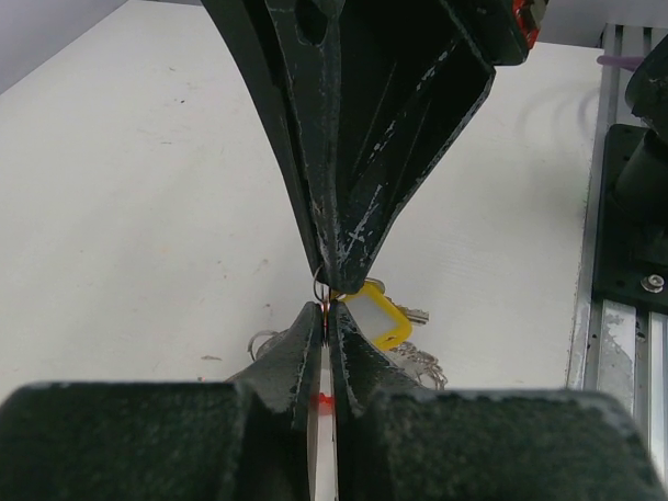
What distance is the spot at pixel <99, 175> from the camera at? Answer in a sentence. The camera is separated from the spot at pixel <99, 175> by 44.2 centimetres.
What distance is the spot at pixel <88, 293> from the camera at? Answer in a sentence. The camera is separated from the spot at pixel <88, 293> by 35.4 centimetres.
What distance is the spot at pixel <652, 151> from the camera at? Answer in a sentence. The camera is separated from the spot at pixel <652, 151> by 30.6 centimetres.
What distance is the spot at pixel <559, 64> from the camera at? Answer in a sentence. The camera is separated from the spot at pixel <559, 64> by 49.1 centimetres.
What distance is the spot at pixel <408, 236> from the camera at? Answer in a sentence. The camera is separated from the spot at pixel <408, 236> by 36.1 centimetres.
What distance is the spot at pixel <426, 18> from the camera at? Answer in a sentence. The camera is separated from the spot at pixel <426, 18> by 11.2 centimetres.
